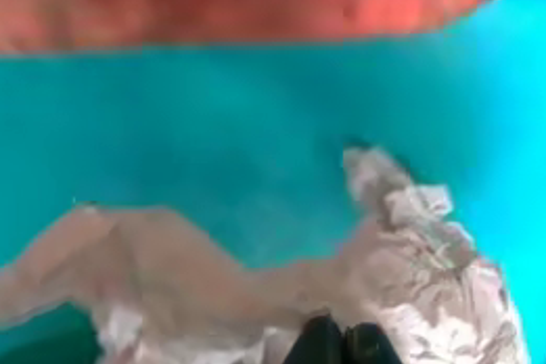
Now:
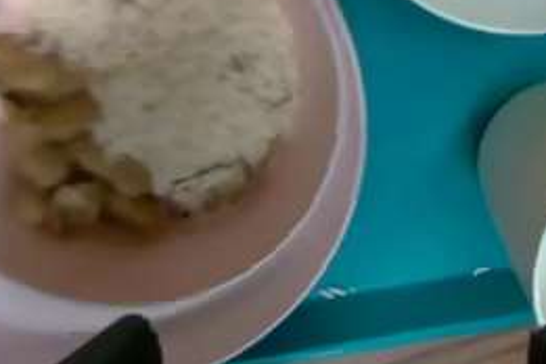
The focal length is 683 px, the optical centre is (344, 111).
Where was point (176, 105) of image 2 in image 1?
out of view
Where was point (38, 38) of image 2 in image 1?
out of view
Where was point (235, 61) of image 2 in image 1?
out of view
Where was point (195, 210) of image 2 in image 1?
out of view
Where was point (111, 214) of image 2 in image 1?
out of view
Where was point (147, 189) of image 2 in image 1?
out of view
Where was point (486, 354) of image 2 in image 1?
out of view
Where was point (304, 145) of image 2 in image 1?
out of view
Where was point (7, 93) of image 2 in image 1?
out of view
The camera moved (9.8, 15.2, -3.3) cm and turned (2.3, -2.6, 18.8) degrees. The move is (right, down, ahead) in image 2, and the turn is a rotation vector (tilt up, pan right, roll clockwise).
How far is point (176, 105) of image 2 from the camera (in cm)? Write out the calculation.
Match in image 1: out of view, so can't triangulate
Estimated depth ~ 20.5 cm
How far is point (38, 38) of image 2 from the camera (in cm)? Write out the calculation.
Match in image 1: out of view, so can't triangulate
Estimated depth ~ 20.0 cm
